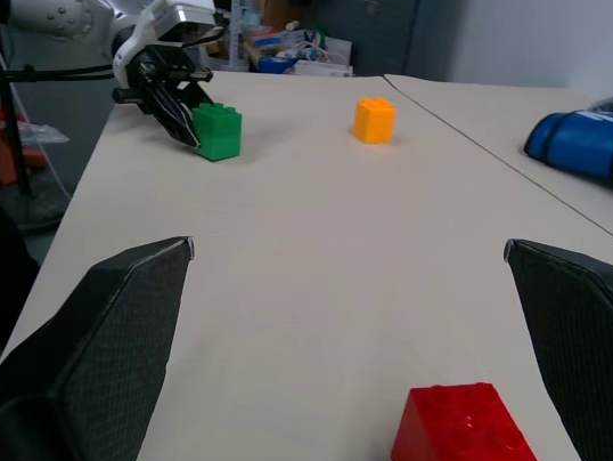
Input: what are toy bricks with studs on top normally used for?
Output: they're used for stacking and snapping together to build things.
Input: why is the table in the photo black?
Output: it isn't black, the table top is a pale off-white colour.
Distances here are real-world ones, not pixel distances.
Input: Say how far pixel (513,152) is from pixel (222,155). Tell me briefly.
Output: approx 32.2 centimetres
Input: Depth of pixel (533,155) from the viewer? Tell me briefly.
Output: The camera is 47.6 centimetres from pixel (533,155).
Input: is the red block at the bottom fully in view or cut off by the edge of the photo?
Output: cut off by the edge
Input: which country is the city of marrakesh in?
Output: marrakesh is in morocco.
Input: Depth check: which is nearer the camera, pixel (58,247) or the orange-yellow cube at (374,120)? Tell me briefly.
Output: That would be pixel (58,247).
